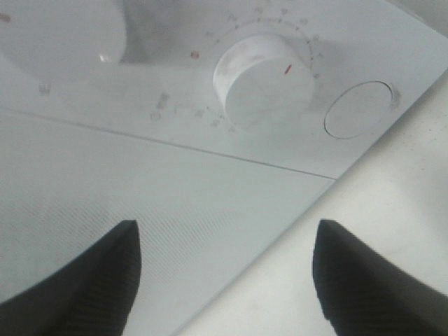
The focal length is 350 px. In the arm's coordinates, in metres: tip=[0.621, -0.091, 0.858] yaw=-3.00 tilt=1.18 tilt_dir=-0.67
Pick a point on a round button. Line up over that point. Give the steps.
Round button: pixel (359, 109)
Going straight down, the gripper lands at: (421, 261)
Offset right in the picture ≈ 0.011 m (measured parallel to the ground, though from here the point appears left of the landing spot)
Offset up in the picture ≈ 0.069 m
Picture right, in the arm's axes = (cos(yaw), sin(yaw)) = (cos(-3.00), sin(-3.00)) = (-0.990, -0.141)
Picture up, in the arm's axes = (-sin(yaw), cos(yaw)) = (0.141, -0.990)
Move = offset right × picture right + offset up × picture up = 0.011 × (-0.990, -0.141) + 0.069 × (0.141, -0.990) = (-0.001, -0.070) m
Target = tip + move = (0.621, -0.091) + (-0.001, -0.070) = (0.620, -0.161) m
Distance to move = √((-0.001)² + (-0.070)²) = 0.070 m
Lined up to begin with (within 0.02 m)? 0.070 ≥ 0.02, so no
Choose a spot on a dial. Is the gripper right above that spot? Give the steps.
Dial: pixel (262, 84)
Going straight down, the gripper lands at: (421, 261)
Offset right in the picture ≈ 0.019 m (measured parallel to the ground, though from here the point appears left of the landing spot)
Offset up in the picture ≈ 0.056 m
Picture right, in the arm's axes = (cos(yaw), sin(yaw)) = (cos(-3.00), sin(-3.00)) = (-0.990, -0.141)
Picture up, in the arm's axes = (-sin(yaw), cos(yaw)) = (0.141, -0.990)
Move = offset right × picture right + offset up × picture up = 0.019 × (-0.990, -0.141) + 0.056 × (0.141, -0.990) = (-0.011, -0.058) m
Target = tip + move = (0.621, -0.091) + (-0.011, -0.058) = (0.610, -0.149) m
Distance to move = √((-0.011)² + (-0.058)²) = 0.059 m
Lined up (within 0.02 m)? 0.059 ≥ 0.02, so no
